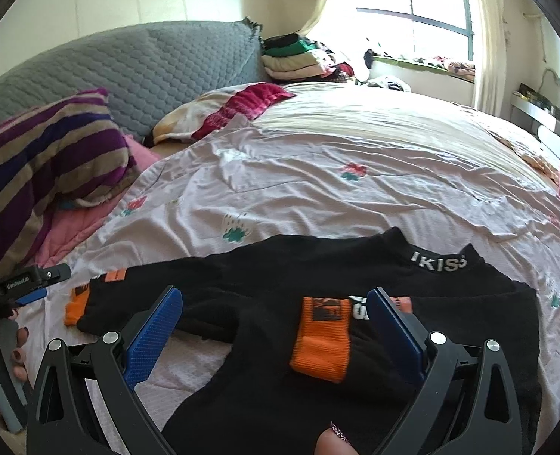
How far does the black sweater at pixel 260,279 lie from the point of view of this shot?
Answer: ~265 millimeters
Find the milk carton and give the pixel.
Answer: can't see any milk carton
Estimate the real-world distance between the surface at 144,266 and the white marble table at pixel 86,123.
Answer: white marble table not visible
